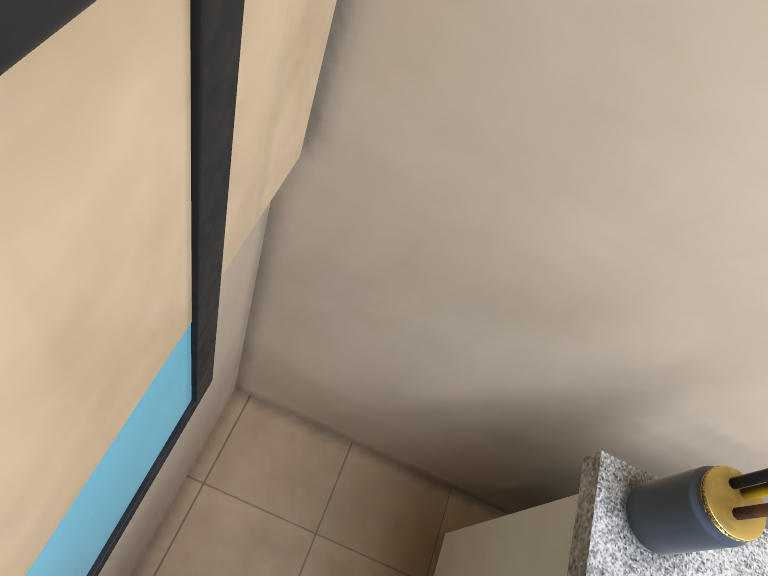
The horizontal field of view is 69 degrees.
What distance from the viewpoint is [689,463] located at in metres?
1.082

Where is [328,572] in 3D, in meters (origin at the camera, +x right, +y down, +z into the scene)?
(-0.146, 0.750, 1.472)

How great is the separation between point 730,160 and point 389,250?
1.537ft

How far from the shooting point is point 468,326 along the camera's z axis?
0.971 m

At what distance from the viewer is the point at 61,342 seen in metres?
0.320

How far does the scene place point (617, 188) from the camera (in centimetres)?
64.5

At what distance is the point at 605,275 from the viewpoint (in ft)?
2.498

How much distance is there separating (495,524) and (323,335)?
0.594 m

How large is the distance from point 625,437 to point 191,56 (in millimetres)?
1055

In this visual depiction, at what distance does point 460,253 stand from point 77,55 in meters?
0.654

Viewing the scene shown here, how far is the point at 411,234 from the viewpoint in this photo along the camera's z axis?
83.2 centimetres

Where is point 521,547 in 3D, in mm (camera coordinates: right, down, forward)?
(277, 522, 1124)

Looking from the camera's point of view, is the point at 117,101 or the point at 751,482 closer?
the point at 117,101

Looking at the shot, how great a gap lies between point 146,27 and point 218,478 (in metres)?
1.441

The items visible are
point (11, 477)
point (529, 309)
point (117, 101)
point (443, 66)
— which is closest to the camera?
point (117, 101)

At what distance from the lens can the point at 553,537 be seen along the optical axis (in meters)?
1.030

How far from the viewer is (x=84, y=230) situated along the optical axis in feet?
0.939

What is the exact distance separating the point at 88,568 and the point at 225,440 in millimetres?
888

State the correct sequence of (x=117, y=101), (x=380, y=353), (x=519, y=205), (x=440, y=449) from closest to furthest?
(x=117, y=101) → (x=519, y=205) → (x=380, y=353) → (x=440, y=449)

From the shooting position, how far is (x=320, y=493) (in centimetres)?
156.2

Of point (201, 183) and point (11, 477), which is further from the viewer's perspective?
point (201, 183)

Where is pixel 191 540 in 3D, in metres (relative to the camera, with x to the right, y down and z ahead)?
(-0.488, 0.641, 1.418)

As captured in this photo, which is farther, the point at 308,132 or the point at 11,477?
the point at 308,132
